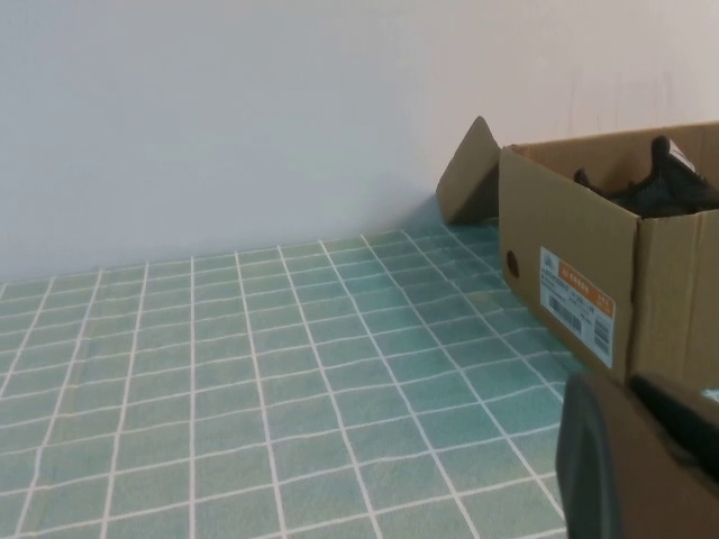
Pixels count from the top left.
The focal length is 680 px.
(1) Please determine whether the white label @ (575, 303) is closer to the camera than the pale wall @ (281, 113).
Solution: Yes
